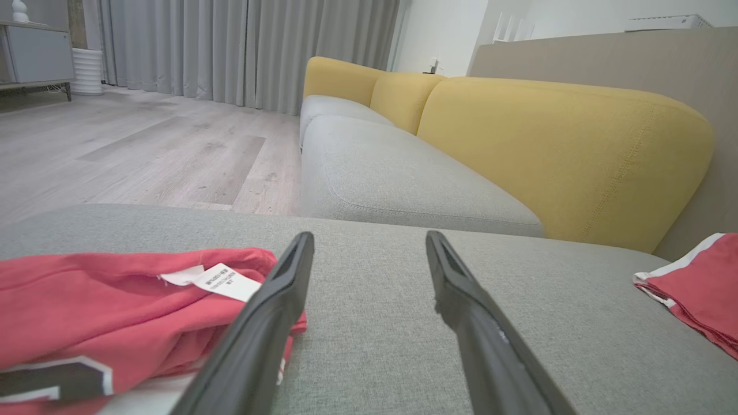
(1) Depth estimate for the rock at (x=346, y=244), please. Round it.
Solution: Not in this picture
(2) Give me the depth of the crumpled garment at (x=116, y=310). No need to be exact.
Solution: About 131 mm
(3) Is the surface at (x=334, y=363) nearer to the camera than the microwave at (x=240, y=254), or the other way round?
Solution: Can't see any microwave
